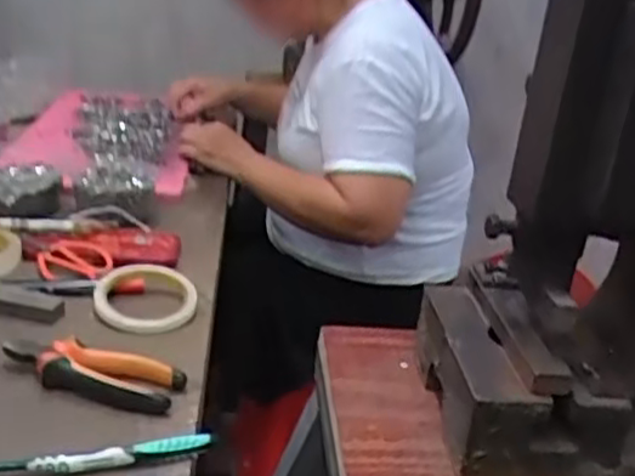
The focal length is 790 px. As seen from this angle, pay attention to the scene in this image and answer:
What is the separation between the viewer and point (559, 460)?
63.8 cm

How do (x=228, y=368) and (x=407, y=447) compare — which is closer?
(x=407, y=447)

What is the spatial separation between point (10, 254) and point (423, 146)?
589mm

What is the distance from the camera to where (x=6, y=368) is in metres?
0.652

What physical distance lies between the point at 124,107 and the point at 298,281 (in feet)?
1.773

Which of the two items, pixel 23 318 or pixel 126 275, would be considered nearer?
pixel 23 318

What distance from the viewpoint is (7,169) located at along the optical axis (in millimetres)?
993

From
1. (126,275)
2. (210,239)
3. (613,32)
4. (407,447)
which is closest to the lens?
(613,32)

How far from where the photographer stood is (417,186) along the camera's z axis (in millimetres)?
1157

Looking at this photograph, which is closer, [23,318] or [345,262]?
[23,318]

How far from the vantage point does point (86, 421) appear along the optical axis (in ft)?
2.002

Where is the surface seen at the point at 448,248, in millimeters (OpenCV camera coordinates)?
(210, 17, 1270)

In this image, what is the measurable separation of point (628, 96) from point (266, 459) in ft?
3.487

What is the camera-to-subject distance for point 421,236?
121.6 cm

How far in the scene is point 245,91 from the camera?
5.312 ft

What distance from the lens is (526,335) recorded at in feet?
2.293

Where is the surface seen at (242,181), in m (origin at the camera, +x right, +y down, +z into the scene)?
(-0.122, -0.091, 1.277)

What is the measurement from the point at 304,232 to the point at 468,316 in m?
0.516

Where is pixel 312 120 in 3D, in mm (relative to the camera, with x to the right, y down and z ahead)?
(-7, -180, 1213)

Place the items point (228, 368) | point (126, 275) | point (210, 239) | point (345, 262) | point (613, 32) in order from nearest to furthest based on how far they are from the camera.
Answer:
point (613, 32), point (126, 275), point (210, 239), point (345, 262), point (228, 368)

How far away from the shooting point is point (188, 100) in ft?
4.858

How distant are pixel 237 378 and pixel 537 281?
827 millimetres

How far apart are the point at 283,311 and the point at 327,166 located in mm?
326
